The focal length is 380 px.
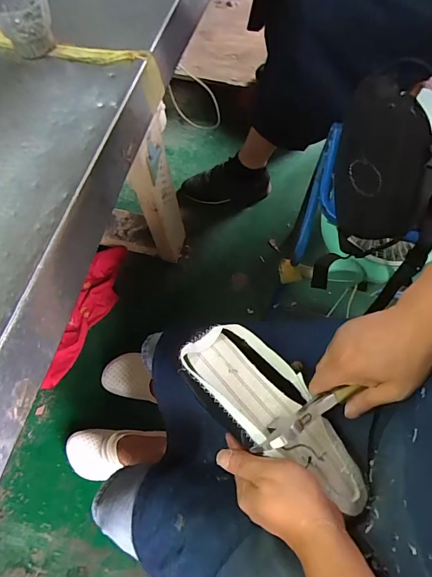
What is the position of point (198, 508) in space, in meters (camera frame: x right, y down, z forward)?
(-0.019, 0.241, 0.403)

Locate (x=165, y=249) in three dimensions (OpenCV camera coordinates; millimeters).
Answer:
(-135, -101, 1056)

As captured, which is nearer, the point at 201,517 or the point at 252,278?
the point at 201,517

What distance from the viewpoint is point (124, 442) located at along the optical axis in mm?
845

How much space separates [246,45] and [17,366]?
1.392 m

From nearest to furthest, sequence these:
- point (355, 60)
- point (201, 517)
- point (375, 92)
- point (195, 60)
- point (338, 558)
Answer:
point (338, 558)
point (201, 517)
point (375, 92)
point (355, 60)
point (195, 60)

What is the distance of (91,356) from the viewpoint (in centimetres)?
103.6

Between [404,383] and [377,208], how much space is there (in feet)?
1.108

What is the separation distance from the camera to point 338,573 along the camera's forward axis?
270 mm

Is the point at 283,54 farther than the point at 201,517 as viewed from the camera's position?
Yes

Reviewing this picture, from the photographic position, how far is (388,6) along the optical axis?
2.378 feet

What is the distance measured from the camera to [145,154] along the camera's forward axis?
0.776 m

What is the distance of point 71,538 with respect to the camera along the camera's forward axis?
0.854 m

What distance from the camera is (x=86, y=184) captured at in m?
0.373

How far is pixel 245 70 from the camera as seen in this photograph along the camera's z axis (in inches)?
51.73

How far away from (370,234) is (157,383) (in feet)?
1.279

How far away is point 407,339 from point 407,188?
0.334 meters

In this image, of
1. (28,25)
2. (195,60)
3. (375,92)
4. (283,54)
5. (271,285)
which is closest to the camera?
(28,25)

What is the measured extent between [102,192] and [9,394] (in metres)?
0.204

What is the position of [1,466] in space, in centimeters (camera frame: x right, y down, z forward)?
(-17.0, 14.3, 30.4)

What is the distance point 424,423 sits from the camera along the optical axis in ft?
0.970

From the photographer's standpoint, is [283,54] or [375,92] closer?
[375,92]

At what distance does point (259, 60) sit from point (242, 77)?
0.245 ft
